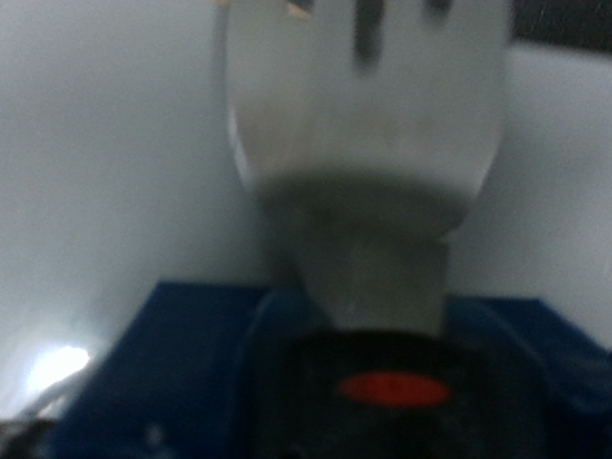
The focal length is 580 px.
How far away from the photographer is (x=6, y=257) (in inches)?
11.44

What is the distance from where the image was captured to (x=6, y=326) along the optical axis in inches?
11.30
